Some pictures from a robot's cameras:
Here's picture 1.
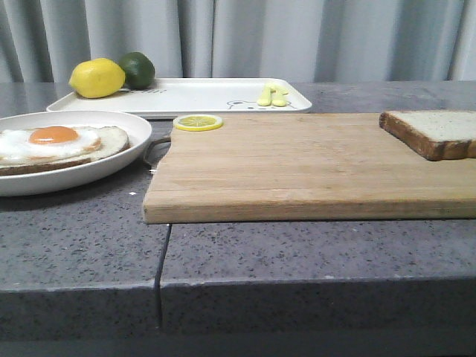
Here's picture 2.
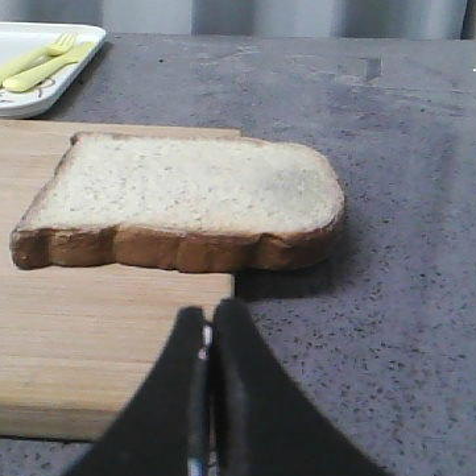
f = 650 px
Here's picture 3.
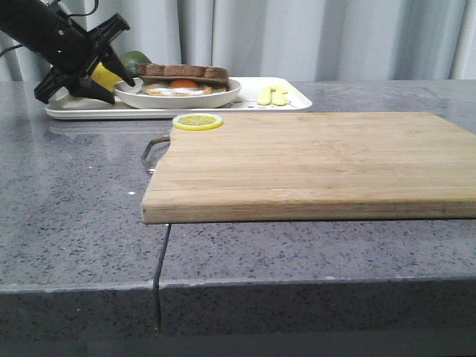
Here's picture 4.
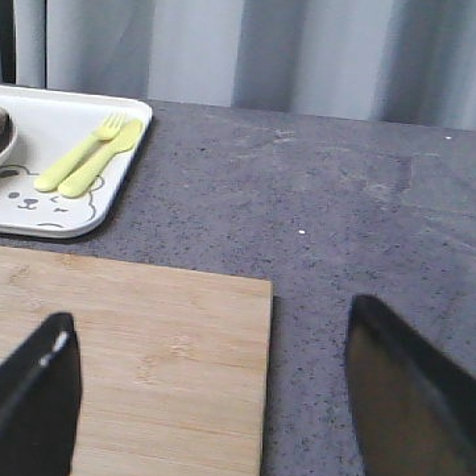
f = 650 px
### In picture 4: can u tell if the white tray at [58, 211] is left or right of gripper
left

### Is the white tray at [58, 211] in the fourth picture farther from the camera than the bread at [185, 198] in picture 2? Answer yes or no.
yes

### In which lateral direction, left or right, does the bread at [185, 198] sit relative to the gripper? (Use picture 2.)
left

